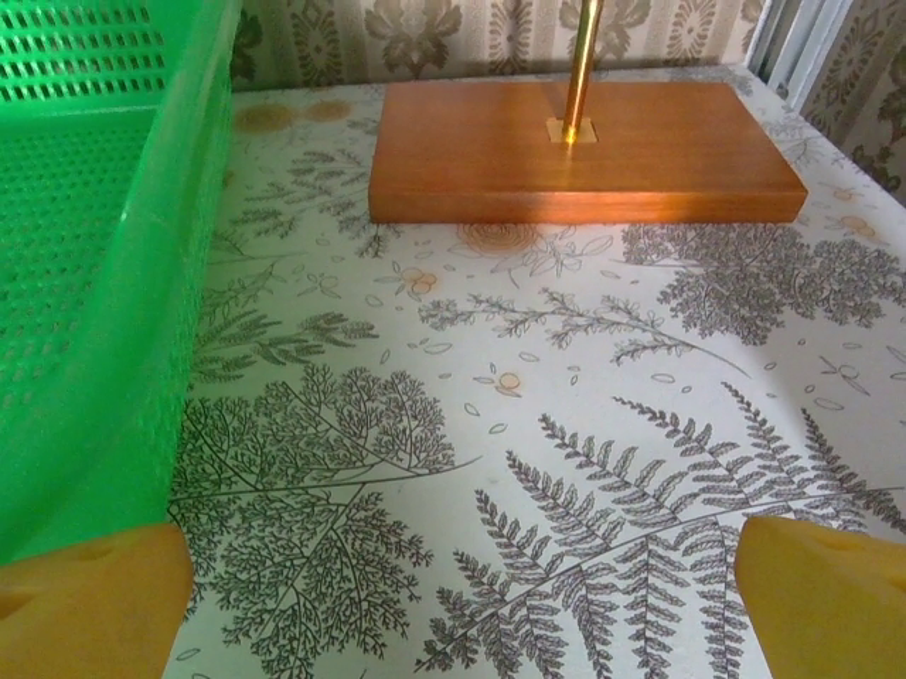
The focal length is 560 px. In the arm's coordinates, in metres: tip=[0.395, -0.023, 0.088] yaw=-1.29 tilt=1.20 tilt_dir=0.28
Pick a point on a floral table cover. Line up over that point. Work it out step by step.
Floral table cover: pixel (483, 451)
Going straight down, the gripper lands at: (464, 662)
Gap right in the picture ≈ 0.007 m
Gap up in the picture ≈ 0.064 m
Picture right, in the arm's axes = (cos(yaw), sin(yaw)) = (cos(-1.29), sin(-1.29)) = (0.277, -0.961)
Picture up, in the arm's axes = (-sin(yaw), cos(yaw)) = (0.961, 0.277)
Move = gap right * picture right + gap up * picture up = 0.007 * (0.277, -0.961) + 0.064 * (0.961, 0.277) = (0.063, 0.011) m
Goal = tip + move = (0.395, -0.023) + (0.063, 0.011) = (0.458, -0.012) m
Length of the move = sqrt(0.063^2 + 0.011^2) = 0.064 m
Lined up before the move (within 0.02 m)? 0.064 >= 0.02, so no
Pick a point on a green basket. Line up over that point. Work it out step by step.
Green basket: pixel (115, 85)
Going straight down, the gripper lands at: (464, 662)
Gap right in the picture ≈ -0.204 m
Gap up in the picture ≈ 0.299 m
Picture right, in the arm's axes = (cos(yaw), sin(yaw)) = (cos(-1.29), sin(-1.29)) = (0.277, -0.961)
Picture up, in the arm's axes = (-sin(yaw), cos(yaw)) = (0.961, 0.277)
Move = gap right * picture right + gap up * picture up = -0.204 * (0.277, -0.961) + 0.299 * (0.961, 0.277) = (0.231, 0.279) m
Goal = tip + move = (0.395, -0.023) + (0.231, 0.279) = (0.626, 0.256) m
Length of the move = sqrt(0.231^2 + 0.279^2) = 0.362 m
Lined up before the move (within 0.02 m)? 0.362 >= 0.02, so no
